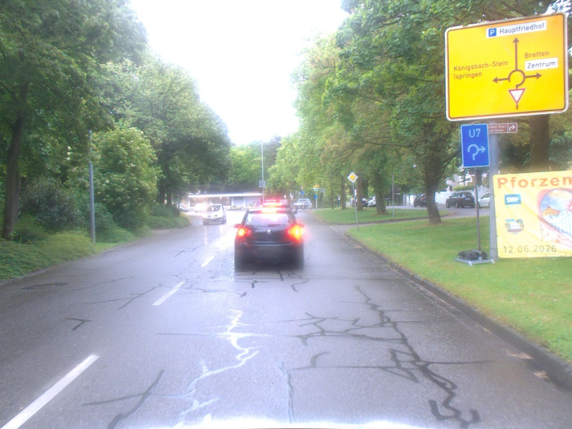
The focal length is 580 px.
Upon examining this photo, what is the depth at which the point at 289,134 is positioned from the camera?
6267 centimetres

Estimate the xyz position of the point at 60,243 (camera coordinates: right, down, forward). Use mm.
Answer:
(-7397, 923, 19052)

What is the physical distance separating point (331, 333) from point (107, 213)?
859 inches

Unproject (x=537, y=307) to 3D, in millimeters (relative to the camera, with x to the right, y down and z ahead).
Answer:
(3232, 1136, 7402)

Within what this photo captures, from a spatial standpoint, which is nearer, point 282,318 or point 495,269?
point 282,318

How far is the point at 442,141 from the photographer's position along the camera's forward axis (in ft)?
95.5

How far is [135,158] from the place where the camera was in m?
29.3

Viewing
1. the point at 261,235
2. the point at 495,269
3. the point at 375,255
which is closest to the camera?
the point at 495,269

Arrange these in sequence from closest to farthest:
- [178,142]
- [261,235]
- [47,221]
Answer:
[261,235], [47,221], [178,142]

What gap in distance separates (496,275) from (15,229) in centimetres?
1488

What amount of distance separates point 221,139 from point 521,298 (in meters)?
41.0

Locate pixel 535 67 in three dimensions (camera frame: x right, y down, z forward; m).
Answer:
(5.37, -3.02, 12.37)

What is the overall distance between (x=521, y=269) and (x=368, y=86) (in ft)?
37.1

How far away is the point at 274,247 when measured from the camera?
44.6ft

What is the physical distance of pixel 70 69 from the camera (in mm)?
15476

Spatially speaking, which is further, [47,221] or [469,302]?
[47,221]

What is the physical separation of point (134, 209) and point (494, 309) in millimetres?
23861

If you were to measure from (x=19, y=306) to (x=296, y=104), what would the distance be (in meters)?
47.1

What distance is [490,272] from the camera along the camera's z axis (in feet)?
35.7

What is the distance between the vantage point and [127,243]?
26.1 meters

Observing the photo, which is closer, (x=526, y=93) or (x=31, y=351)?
(x=31, y=351)

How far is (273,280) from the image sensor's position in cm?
1203

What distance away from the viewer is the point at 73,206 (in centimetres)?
2290
